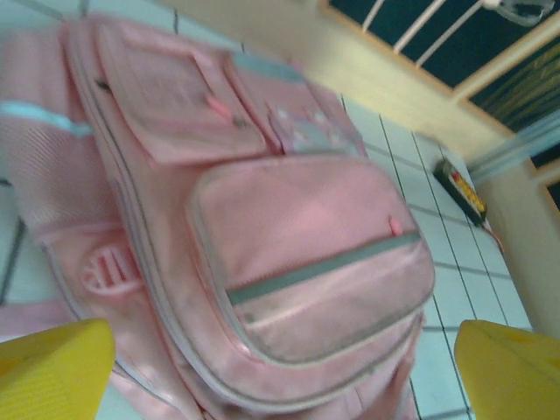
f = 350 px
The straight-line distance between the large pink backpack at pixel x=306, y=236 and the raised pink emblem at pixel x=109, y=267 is 0.133 m.
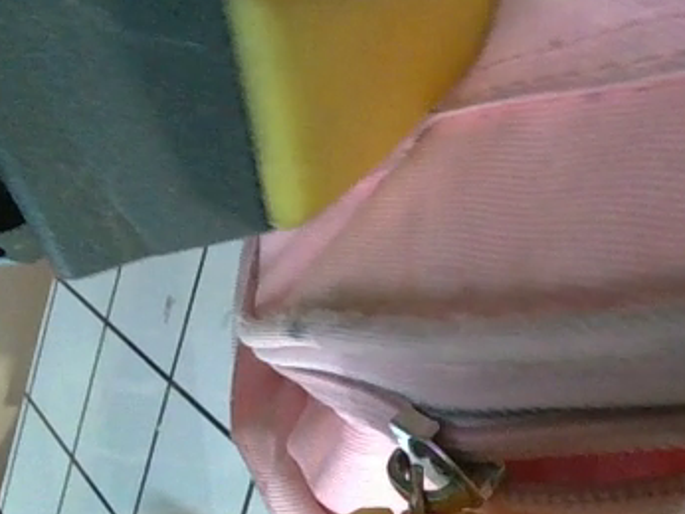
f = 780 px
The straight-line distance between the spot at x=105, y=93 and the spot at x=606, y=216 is 0.055 m.
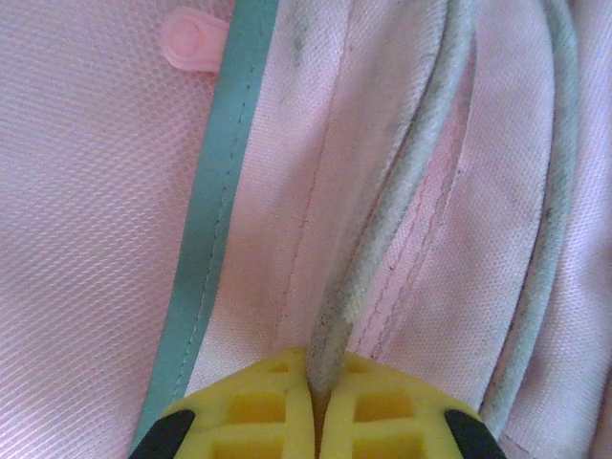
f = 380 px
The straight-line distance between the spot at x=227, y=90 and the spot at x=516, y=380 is 0.097 m.
